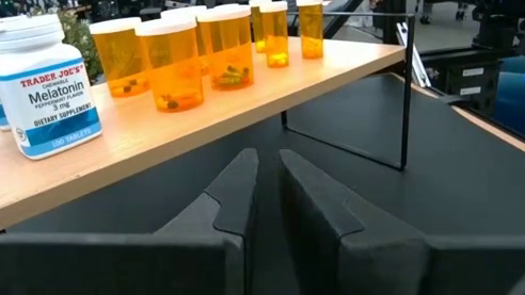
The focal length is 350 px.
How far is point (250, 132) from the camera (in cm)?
54.7
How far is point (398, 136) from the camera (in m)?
0.472
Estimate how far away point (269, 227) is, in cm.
34.0
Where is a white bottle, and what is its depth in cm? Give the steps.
Position in the image: (36, 66)
Edges: (22, 21), (65, 149)
Apparent size = √((65 - 22)² + (149 - 21)²) = 135 px
True size ≈ 7.8 cm
Depth = focal length × true size / apparent size = 350 × 7.8 / 135 = 20.2 cm
